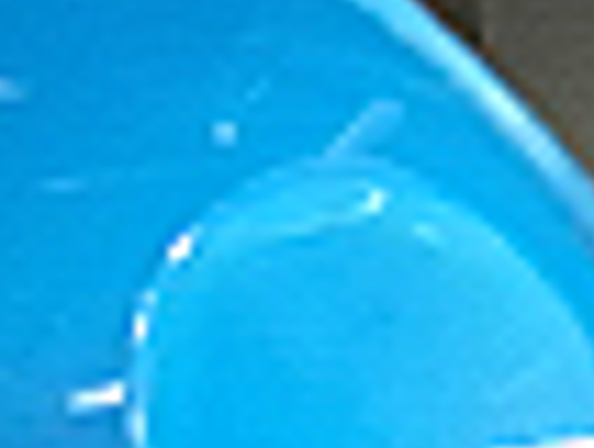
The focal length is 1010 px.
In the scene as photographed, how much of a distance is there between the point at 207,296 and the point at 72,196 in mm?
31

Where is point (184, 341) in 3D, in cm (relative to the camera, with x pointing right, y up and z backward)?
(-2.0, -2.2, -20.4)

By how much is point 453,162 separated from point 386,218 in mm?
18

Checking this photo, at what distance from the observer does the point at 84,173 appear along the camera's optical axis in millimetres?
199

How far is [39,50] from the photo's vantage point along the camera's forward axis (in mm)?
183

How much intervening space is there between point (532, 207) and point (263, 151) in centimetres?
6.0

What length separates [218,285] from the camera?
19.8 cm

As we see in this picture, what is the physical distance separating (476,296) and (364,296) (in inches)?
0.78

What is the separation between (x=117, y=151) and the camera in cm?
19.6

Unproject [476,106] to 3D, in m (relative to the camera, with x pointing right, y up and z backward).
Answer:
(0.019, 0.013, -0.108)

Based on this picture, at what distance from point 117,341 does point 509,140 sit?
0.415 ft

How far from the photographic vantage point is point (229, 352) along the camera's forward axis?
195 mm

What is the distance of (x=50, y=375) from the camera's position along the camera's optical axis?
21.5cm

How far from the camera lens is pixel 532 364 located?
16.7 centimetres

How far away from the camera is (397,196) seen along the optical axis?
7.19 inches

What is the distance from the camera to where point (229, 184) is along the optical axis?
20.0cm

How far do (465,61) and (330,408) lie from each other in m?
0.09

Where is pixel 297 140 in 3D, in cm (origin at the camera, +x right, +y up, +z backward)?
(0.0, 1.5, -18.8)
